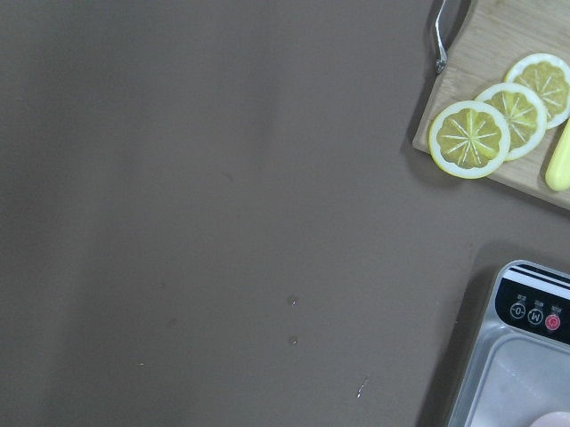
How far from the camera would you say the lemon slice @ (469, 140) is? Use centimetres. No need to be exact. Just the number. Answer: 31
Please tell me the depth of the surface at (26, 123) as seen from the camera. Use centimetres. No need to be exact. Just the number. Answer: 32
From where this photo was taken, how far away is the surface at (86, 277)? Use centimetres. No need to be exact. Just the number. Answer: 33
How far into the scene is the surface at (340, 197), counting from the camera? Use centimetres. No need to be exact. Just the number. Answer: 33
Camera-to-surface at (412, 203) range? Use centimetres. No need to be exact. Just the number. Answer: 33
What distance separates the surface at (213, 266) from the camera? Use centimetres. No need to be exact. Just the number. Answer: 33
